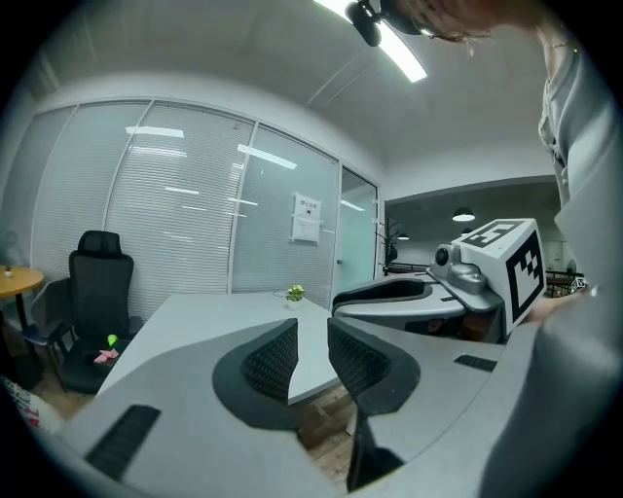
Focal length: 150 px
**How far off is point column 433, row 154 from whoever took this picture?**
61.2 inches.

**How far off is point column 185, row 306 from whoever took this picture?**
25.9 inches.

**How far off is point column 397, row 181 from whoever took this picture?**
81.3 inches.

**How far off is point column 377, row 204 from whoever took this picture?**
88.0 inches.

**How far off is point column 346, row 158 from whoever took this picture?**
70.6 inches.

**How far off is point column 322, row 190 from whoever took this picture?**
62.5 inches.

